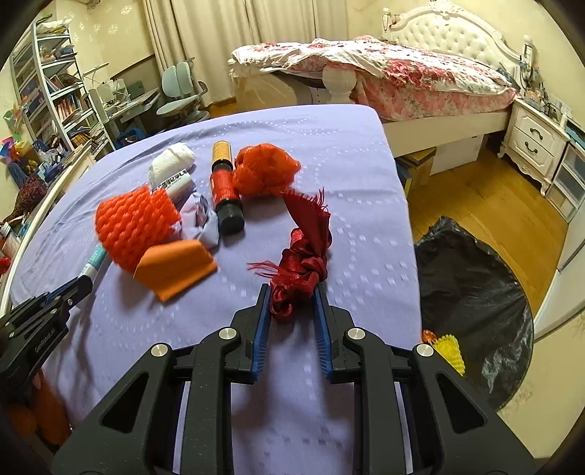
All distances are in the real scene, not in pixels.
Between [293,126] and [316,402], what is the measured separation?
0.304m

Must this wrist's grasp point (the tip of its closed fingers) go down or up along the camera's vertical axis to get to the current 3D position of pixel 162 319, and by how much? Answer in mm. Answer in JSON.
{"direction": "down", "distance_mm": 22}

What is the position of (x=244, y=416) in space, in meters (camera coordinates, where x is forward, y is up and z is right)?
(0.088, -0.094, -0.025)

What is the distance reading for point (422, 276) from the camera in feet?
0.964

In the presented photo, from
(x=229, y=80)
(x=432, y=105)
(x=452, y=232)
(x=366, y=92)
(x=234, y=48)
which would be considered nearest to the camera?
(x=452, y=232)

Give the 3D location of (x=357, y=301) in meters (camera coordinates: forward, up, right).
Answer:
(0.121, -0.038, 0.036)

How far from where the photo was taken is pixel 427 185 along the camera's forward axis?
1.034 m

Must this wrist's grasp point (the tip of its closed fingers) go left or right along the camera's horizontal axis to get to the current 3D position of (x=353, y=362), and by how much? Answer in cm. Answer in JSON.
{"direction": "right", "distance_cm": 1.9}

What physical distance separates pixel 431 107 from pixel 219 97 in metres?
2.555

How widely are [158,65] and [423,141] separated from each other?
2730mm

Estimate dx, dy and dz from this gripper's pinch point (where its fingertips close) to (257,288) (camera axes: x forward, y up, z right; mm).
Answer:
(10, 4, -24)

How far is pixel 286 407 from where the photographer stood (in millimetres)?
89

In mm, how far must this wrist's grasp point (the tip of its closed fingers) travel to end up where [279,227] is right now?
60

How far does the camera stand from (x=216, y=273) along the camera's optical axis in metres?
0.151

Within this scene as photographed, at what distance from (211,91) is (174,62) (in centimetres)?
64.5

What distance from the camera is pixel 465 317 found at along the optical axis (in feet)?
0.851

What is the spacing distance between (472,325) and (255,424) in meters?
0.338

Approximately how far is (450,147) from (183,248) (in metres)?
1.330

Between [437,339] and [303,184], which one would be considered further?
[437,339]

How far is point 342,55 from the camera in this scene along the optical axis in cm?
41.7

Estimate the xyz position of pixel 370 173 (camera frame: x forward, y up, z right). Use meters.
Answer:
(0.193, 0.057, 0.071)

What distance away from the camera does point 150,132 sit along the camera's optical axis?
2109 millimetres

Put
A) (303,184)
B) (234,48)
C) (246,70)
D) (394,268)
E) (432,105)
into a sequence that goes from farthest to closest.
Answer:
(234,48)
(246,70)
(432,105)
(303,184)
(394,268)

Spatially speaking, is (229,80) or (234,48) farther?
(229,80)

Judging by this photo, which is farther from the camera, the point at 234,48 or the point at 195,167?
the point at 234,48

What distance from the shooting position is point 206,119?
1.994 metres

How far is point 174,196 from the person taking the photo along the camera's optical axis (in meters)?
0.201
